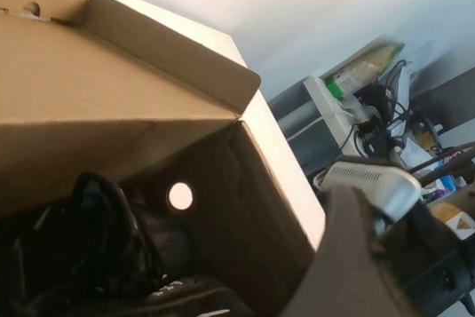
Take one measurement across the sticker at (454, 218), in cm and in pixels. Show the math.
Physical size: about 2.9 cm
Edge pixels: (438, 204), (472, 233)
Size in the image = sqrt((472 - 438)^2 + (233 - 204)^2) = 45 px
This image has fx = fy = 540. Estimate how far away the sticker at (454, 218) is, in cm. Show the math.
Depth = focal length * physical size / size in the image = 540 * 2.9 / 45 = 34.8 cm
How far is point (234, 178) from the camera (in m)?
0.482
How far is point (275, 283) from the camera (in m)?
0.467
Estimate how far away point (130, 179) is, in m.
0.465
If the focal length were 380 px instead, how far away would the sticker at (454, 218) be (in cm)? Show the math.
Depth = focal length * physical size / size in the image = 380 * 2.9 / 45 = 24.5 cm
